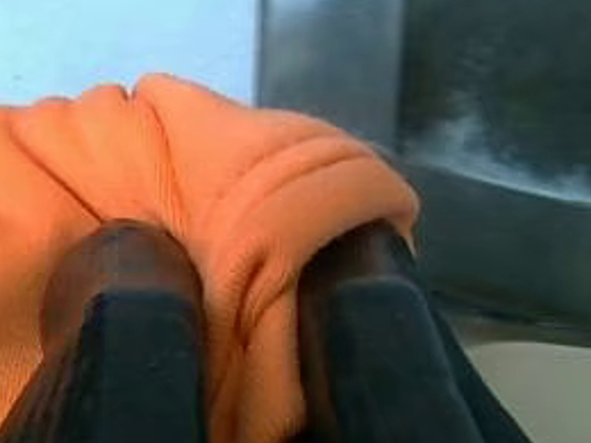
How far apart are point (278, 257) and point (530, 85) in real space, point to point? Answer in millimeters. 275
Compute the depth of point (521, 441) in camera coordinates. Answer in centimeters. 6.8
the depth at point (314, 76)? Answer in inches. 13.5
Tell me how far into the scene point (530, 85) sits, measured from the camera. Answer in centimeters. 33.5
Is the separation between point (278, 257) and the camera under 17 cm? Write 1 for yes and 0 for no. 1
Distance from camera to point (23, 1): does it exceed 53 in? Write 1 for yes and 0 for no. 0
